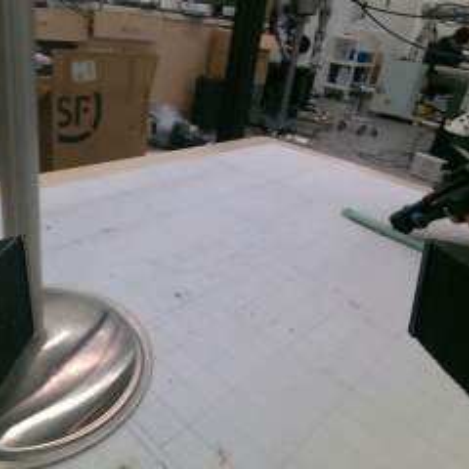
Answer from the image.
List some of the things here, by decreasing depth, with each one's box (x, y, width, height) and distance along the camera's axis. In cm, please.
- cardboard box: [297, 111, 39, 20]; 376.2 cm
- silver metal stand: [276, 16, 33, 113]; 354.9 cm
- cardboard box: [37, 51, 121, 121]; 181.5 cm
- green stick: [342, 209, 82, 41]; 51.7 cm

